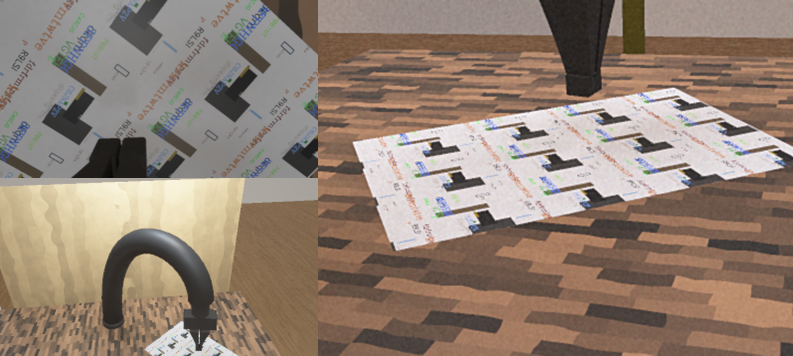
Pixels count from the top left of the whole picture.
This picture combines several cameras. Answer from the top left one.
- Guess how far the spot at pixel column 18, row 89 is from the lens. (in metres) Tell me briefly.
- Looking through the camera, the spot at pixel column 18, row 89 is about 0.137 metres away.
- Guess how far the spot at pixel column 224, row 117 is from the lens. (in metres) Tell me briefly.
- Looking through the camera, the spot at pixel column 224, row 117 is about 0.150 metres away.
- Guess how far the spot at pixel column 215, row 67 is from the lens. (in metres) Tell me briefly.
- Looking through the camera, the spot at pixel column 215, row 67 is about 0.142 metres away.
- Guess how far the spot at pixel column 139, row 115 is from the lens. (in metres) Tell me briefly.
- Looking through the camera, the spot at pixel column 139, row 115 is about 0.146 metres away.
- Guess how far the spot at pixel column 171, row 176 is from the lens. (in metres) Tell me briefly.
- Looking through the camera, the spot at pixel column 171, row 176 is about 0.159 metres away.
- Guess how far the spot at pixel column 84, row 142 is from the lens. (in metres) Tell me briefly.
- Looking through the camera, the spot at pixel column 84, row 142 is about 0.148 metres away.
